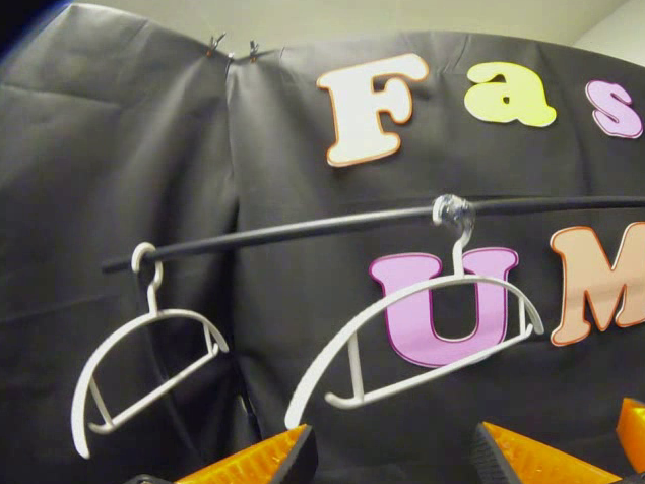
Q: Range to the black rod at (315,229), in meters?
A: About 0.301 m.
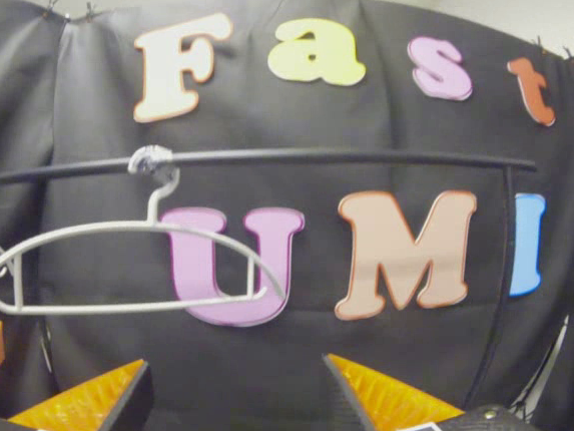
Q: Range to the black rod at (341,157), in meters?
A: About 0.349 m.
